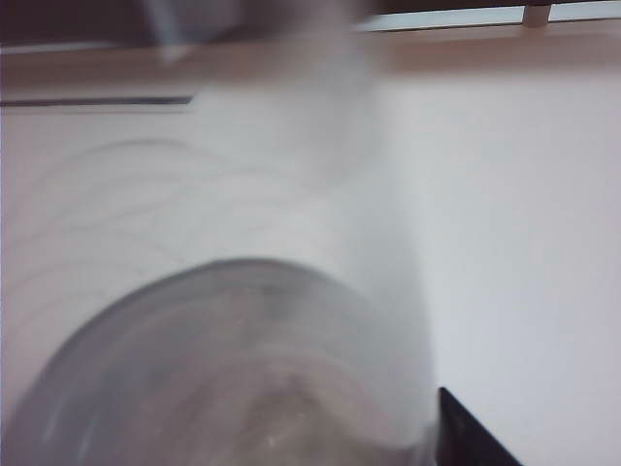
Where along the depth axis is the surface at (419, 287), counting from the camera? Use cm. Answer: 23 cm.
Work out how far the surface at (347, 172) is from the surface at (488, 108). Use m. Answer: 0.13 m.
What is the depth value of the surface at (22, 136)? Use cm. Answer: 41 cm.
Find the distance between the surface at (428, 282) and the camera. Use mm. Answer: 236 mm.
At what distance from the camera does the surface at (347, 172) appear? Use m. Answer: 0.31 m.
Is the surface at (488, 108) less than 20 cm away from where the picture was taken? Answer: No.
